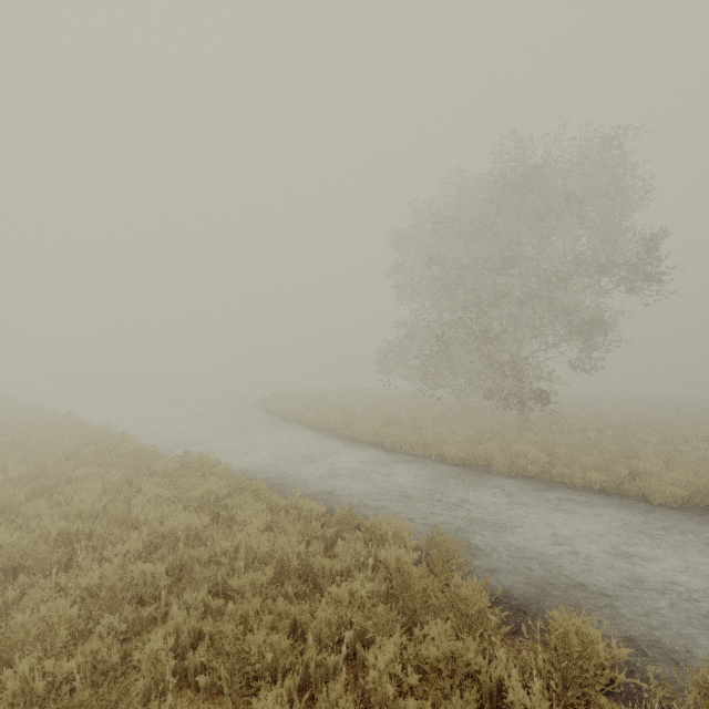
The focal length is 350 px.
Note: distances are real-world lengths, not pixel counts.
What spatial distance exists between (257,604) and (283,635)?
1.37 feet

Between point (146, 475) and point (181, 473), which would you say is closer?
point (146, 475)

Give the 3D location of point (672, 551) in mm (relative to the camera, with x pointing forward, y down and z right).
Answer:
(6676, 3703, 5998)

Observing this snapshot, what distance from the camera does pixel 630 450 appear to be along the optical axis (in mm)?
11984

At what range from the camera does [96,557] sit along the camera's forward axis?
5.23 m

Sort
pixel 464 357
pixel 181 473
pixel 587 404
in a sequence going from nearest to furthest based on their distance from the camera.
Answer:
pixel 181 473 < pixel 464 357 < pixel 587 404

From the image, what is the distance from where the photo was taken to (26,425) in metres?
12.9

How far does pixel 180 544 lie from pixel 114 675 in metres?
1.85

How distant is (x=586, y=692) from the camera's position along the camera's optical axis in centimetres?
345

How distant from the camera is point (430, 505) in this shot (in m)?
8.42

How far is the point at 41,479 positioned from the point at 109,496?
4.73 ft

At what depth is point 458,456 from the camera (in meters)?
11.9

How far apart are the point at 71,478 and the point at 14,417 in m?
10.2

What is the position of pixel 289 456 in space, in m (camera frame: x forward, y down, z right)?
(12.41, 3.59, -2.27)

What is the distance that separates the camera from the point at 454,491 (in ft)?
31.0

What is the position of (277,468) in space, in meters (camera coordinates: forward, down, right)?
(11.03, 3.53, -2.40)

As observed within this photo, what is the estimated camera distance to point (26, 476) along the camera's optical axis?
836cm

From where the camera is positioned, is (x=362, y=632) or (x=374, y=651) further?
(x=362, y=632)

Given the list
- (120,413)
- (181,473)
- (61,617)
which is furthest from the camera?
(120,413)

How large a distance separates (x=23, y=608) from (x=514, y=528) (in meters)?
7.99
